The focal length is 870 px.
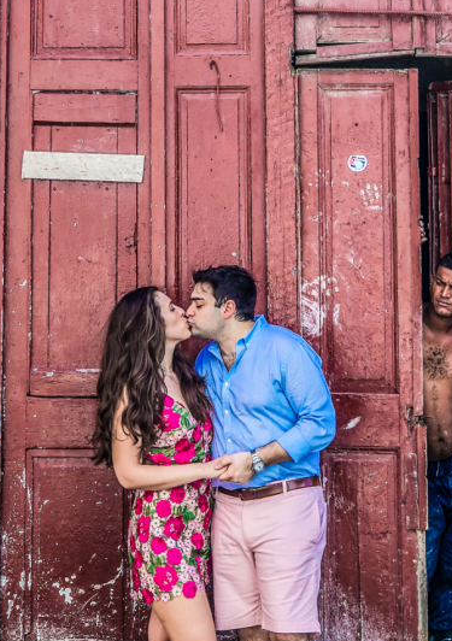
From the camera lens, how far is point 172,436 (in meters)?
3.26

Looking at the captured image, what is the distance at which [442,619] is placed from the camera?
4.04m

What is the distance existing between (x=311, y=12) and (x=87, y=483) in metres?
2.28

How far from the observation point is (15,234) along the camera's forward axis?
12.6 ft

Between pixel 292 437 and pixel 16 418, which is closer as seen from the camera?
pixel 292 437

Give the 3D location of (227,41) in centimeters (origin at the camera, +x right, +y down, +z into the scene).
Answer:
(0, -124, 377)

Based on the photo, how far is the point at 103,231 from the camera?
3.82m

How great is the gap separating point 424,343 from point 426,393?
228mm

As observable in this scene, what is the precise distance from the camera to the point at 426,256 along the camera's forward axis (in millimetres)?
4446

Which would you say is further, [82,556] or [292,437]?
[82,556]

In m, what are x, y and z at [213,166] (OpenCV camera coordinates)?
(-0.05, -0.68, 3.79)

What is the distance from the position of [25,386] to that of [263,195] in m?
1.31

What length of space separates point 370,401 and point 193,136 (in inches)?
54.6

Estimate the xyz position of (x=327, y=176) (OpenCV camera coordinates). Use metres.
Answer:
(0.44, -0.63, 3.77)

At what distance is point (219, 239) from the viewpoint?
379 cm

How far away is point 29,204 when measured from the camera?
12.6 feet

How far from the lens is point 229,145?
12.4 feet

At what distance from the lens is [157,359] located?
3259 mm

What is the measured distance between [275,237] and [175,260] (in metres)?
0.45

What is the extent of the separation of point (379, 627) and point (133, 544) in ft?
3.89
